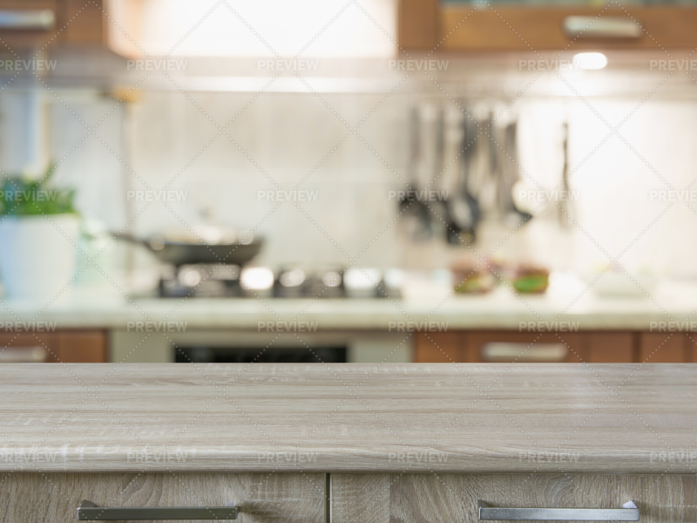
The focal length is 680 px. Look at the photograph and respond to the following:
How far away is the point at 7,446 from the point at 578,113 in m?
2.16

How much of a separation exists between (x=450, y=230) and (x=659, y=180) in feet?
2.51

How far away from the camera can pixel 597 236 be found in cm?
241

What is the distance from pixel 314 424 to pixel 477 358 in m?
1.24

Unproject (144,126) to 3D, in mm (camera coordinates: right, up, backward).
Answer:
(-722, 476, -2397)

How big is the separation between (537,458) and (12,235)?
180 centimetres

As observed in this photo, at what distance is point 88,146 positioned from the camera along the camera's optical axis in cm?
239

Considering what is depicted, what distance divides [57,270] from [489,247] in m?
1.42

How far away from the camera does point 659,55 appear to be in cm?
203

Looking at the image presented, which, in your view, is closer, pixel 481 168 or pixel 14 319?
pixel 14 319

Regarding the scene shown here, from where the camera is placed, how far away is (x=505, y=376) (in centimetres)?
97

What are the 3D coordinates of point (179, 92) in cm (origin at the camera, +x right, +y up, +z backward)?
(-59, 59, -237)

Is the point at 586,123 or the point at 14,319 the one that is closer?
the point at 14,319

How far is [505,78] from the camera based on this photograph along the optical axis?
2.29m

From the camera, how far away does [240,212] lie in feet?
7.95

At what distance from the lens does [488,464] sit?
639 millimetres

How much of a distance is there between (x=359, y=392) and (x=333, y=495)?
211 millimetres

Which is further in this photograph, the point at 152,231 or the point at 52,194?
the point at 152,231

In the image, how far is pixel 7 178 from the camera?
2252 mm

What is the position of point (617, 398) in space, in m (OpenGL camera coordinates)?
(0.33, -0.17, -0.84)

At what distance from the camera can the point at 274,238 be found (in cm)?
244
